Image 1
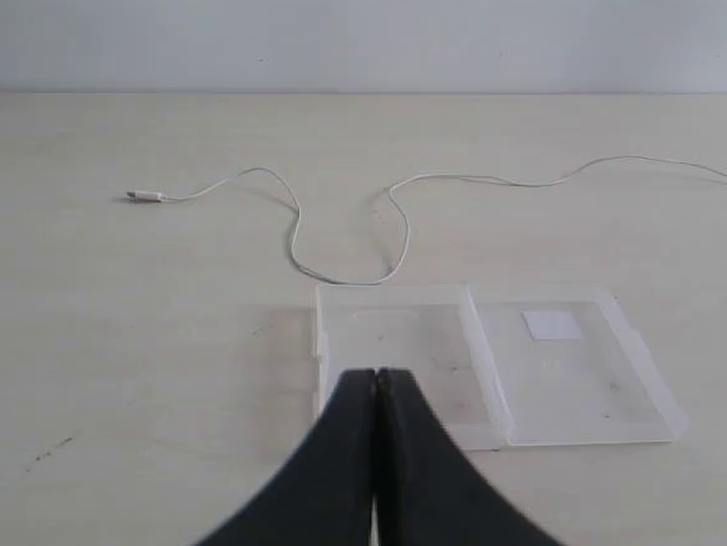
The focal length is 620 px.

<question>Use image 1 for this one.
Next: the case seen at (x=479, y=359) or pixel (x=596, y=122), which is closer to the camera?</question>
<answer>The case seen at (x=479, y=359)</answer>
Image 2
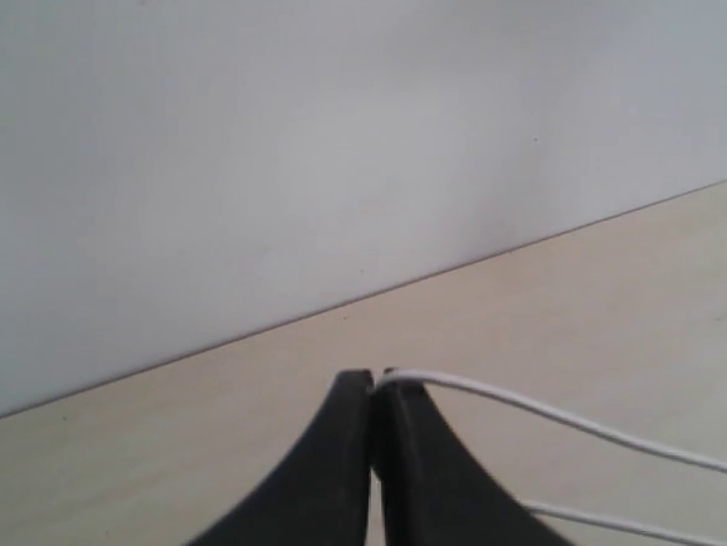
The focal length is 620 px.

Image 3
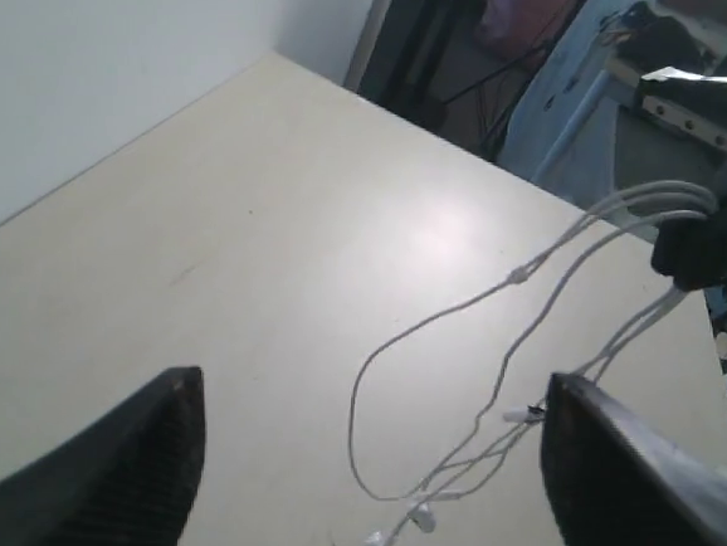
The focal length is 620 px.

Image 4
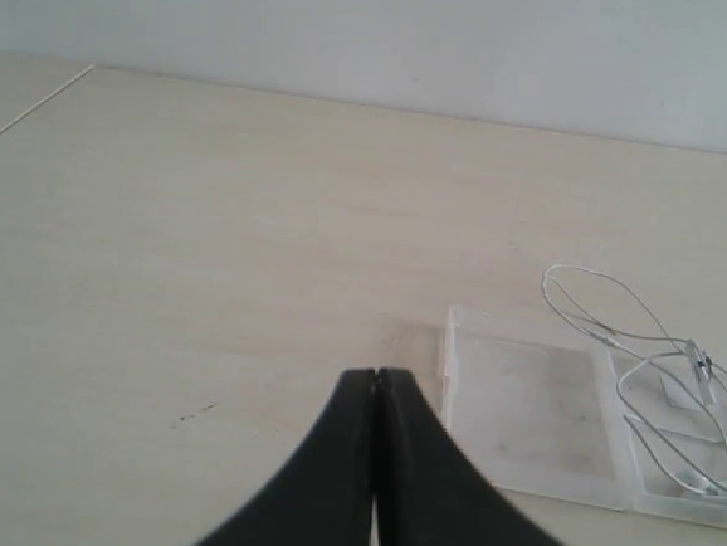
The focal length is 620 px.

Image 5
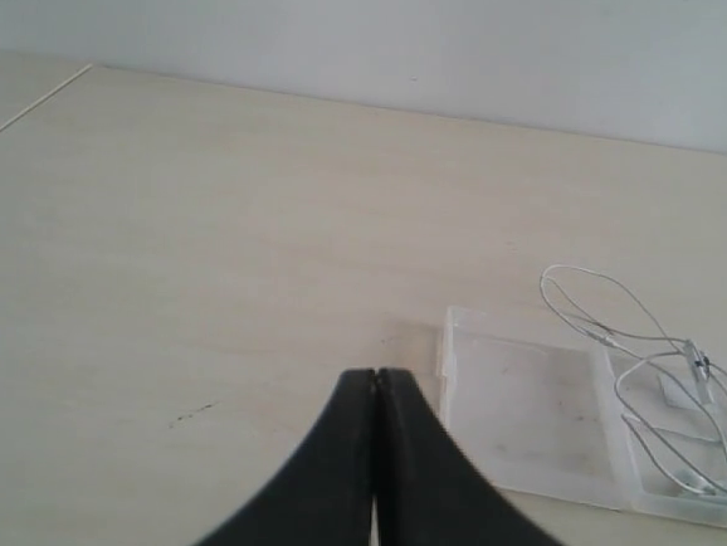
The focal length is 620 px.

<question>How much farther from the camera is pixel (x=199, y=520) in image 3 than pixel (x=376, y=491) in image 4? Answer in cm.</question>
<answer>29.9 cm</answer>
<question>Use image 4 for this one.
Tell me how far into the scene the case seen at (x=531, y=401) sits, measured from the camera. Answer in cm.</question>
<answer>Approx. 35.7 cm</answer>
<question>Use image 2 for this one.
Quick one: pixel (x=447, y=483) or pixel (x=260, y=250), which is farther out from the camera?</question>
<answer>Pixel (x=260, y=250)</answer>
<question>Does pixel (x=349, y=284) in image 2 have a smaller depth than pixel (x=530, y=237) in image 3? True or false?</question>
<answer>True</answer>
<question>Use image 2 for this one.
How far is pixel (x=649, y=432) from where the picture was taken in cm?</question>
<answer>Approx. 53.9 cm</answer>
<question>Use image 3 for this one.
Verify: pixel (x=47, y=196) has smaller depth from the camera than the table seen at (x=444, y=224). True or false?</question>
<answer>True</answer>
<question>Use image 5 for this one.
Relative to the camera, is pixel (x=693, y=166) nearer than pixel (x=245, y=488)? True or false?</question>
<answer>False</answer>
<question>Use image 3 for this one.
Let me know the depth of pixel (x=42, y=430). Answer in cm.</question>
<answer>Approx. 41.0 cm</answer>
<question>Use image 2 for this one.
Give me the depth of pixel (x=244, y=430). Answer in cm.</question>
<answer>Approx. 55.3 cm</answer>
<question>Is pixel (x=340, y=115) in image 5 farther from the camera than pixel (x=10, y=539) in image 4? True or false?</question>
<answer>True</answer>
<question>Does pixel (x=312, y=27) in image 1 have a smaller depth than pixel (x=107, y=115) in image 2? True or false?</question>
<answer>False</answer>
